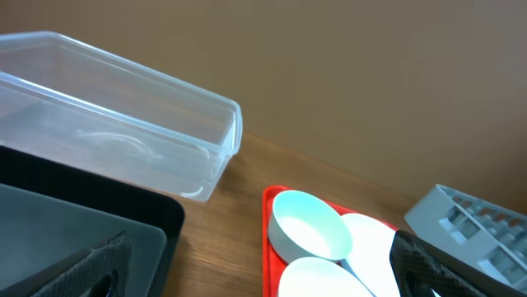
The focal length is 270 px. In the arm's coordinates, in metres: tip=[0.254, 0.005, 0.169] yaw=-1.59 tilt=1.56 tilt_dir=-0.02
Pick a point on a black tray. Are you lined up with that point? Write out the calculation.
Black tray: pixel (31, 173)
Spot straight below the gripper: below the picture
Gap right in the picture: about -0.186 m
Gap up in the picture: about 0.156 m
Picture right, in the arm's axes = (cos(yaw), sin(yaw)) = (cos(-1.59), sin(-1.59)) = (-0.019, -1.000)
Picture up, in the arm's axes = (-sin(yaw), cos(yaw)) = (1.000, -0.019)
Move = gap right * picture right + gap up * picture up = -0.186 * (-0.019, -1.000) + 0.156 * (1.000, -0.019) = (0.160, 0.183) m
Target = tip + move = (0.254, 0.005) + (0.160, 0.183) = (0.414, 0.188) m
Length of the move = sqrt(0.160^2 + 0.183^2) = 0.243 m
Lined up (within 0.02 m)? 0.243 >= 0.02, so no
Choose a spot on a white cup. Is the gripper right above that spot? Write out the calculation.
White cup: pixel (308, 233)
Spot straight below the gripper: below the picture
Gap right in the picture: about 0.148 m
Gap up in the picture: about 0.227 m
Picture right, in the arm's axes = (cos(yaw), sin(yaw)) = (cos(-1.59), sin(-1.59)) = (-0.019, -1.000)
Picture up, in the arm's axes = (-sin(yaw), cos(yaw)) = (1.000, -0.019)
Move = gap right * picture right + gap up * picture up = 0.148 * (-0.019, -1.000) + 0.227 * (1.000, -0.019) = (0.224, -0.152) m
Target = tip + move = (0.254, 0.005) + (0.224, -0.152) = (0.478, -0.147) m
Length of the move = sqrt(0.224^2 + (-0.152)^2) = 0.271 m
Lined up (within 0.02 m)? 0.271 >= 0.02, so no
